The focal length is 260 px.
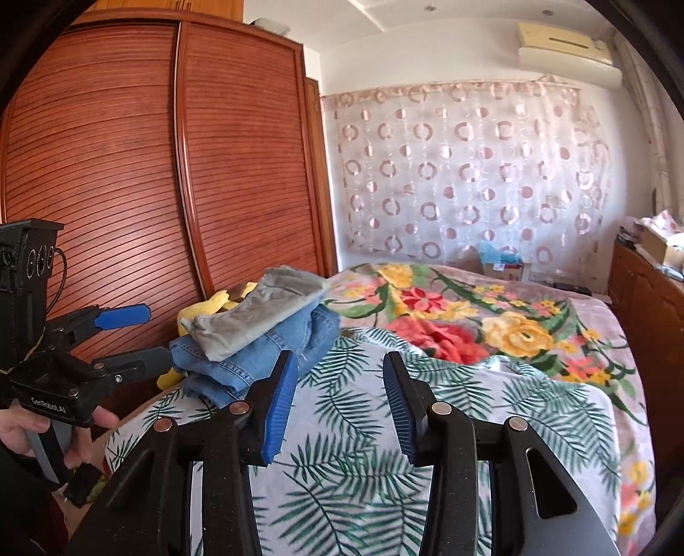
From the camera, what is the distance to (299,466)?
248 millimetres

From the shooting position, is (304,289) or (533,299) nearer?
(304,289)

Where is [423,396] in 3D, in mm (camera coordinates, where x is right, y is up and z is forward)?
(30, -37, 87)

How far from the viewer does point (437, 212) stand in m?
1.83

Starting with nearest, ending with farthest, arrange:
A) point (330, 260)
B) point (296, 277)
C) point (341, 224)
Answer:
point (296, 277) < point (330, 260) < point (341, 224)

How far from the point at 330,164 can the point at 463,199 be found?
46.02 inches

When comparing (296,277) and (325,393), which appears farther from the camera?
(296,277)

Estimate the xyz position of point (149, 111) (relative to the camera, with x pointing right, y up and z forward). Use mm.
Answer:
(-627, 599, 544)

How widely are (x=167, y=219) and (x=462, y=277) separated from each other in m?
1.32

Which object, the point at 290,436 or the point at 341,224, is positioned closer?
the point at 290,436

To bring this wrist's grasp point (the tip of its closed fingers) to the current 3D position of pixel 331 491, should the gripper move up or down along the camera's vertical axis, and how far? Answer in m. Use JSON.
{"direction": "down", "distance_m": 0.167}

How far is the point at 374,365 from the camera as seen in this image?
397 millimetres

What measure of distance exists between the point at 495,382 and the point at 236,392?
361 mm

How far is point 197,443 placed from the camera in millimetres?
66

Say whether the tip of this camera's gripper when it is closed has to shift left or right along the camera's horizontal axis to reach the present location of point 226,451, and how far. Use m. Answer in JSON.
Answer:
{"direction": "left", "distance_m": 0.033}

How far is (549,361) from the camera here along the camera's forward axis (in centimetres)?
64.2

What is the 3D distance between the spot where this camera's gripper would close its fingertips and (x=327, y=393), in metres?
0.25

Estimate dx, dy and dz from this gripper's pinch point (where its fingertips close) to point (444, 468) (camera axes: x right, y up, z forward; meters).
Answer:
(0.026, -0.009, -0.075)

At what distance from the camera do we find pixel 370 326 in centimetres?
93.4

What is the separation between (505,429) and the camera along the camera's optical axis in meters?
0.07

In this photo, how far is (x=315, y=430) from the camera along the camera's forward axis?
0.29 metres

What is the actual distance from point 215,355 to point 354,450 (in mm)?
205

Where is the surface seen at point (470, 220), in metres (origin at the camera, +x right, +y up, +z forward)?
(0.955, 0.529, 1.721)

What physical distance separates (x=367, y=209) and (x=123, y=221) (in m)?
1.84

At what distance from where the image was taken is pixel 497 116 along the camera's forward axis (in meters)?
1.28

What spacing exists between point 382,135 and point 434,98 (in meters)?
0.52

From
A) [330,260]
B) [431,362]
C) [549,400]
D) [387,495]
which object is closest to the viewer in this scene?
[387,495]
